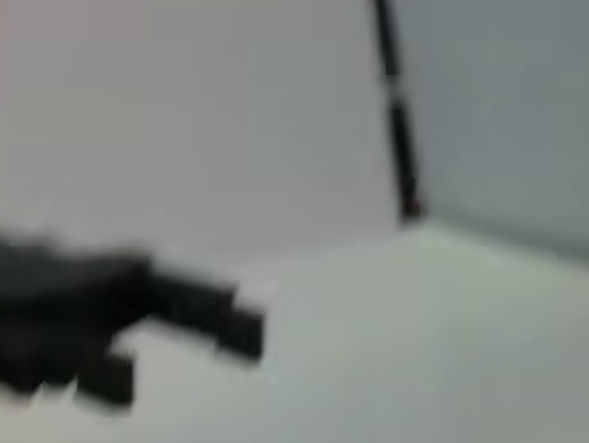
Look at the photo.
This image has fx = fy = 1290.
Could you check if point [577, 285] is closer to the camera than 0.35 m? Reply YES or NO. NO
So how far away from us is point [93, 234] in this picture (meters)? about 0.944 m
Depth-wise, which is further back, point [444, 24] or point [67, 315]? point [444, 24]
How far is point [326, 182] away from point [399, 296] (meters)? about 0.171 m
